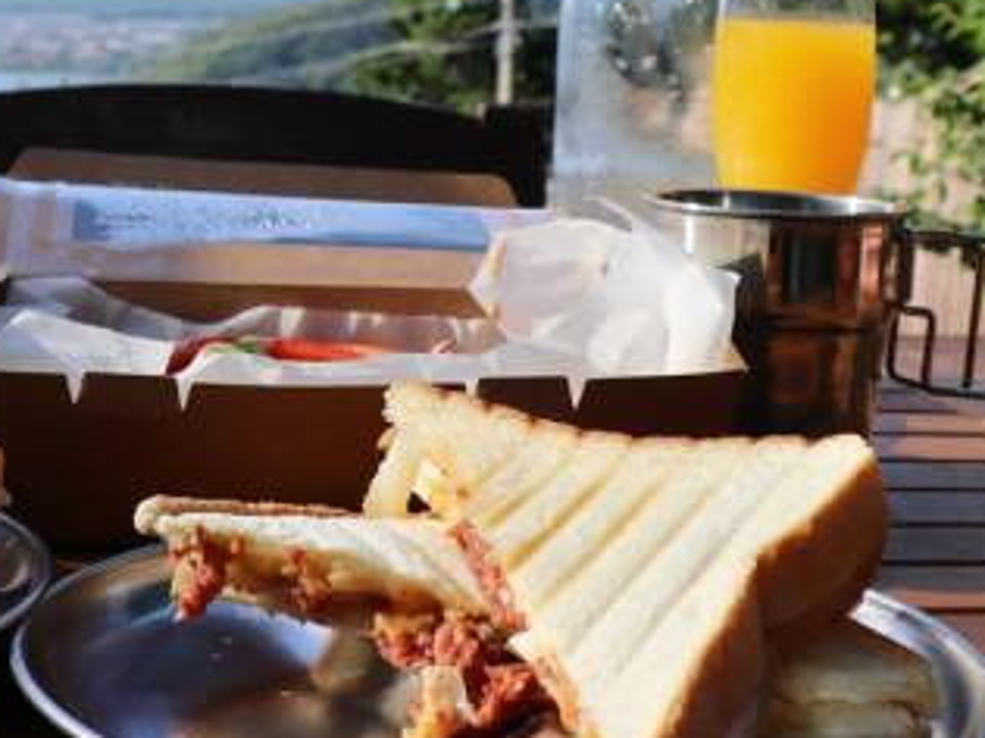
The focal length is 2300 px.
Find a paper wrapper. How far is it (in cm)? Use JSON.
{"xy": [517, 336], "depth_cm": 75.1}
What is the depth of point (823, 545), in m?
0.506
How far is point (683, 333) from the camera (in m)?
0.668
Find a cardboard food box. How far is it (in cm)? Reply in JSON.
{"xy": [239, 420], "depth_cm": 62.4}
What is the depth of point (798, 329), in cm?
66.1
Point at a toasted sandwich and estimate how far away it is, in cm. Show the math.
Location: (473, 652)
Edges: (136, 520), (924, 733)
Size in the image = √((924 − 136)² + (733 − 520)²) = 816 px
True size ≈ 18.6 cm
Distance = focal length × true size / size in the image = 2300 × 18.6 / 816 = 52.4 cm
